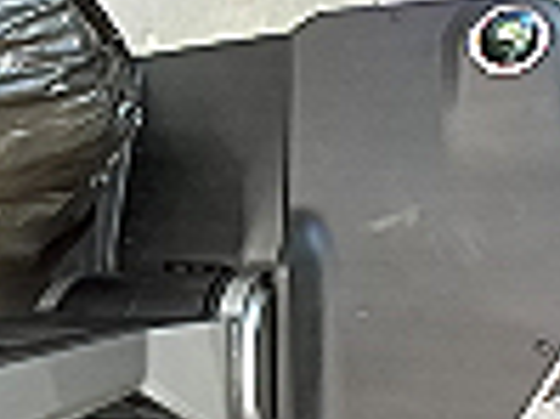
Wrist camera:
> What's the distance to the surface at (x=161, y=65) from the camera position?
A. 53.8 cm B. 24.5 cm
A
> Distance of the surface at (x=528, y=348) from camera < 17 cm?
A. No B. Yes
A
> Quick one: depth of the surface at (x=404, y=393)?
A. 37.4 cm B. 59.8 cm
A
> I need to know: is the surface at (x=42, y=121) nearer the camera than the surface at (x=545, y=161) is?
A. No B. Yes
B
